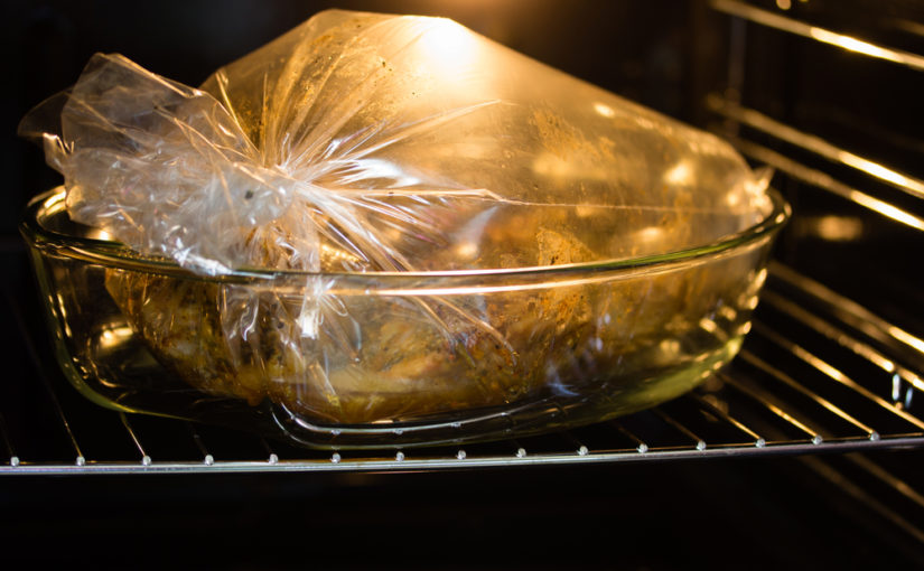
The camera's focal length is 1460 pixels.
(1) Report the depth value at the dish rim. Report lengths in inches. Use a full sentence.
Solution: The depth at the dish rim is 24.7 in.
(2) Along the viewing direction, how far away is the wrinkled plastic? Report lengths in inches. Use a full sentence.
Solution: The distance from the camera to the wrinkled plastic is 25.3 in.
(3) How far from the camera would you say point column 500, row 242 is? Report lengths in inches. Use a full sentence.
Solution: In camera coordinates, point column 500, row 242 has a depth of 25.9 in.
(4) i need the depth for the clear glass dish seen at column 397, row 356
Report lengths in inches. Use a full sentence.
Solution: In this image, the depth of the clear glass dish seen at column 397, row 356 is roughly 25.1 in.
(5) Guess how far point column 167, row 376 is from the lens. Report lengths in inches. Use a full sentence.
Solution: The distance between the lens and point column 167, row 376 is 26.9 in.
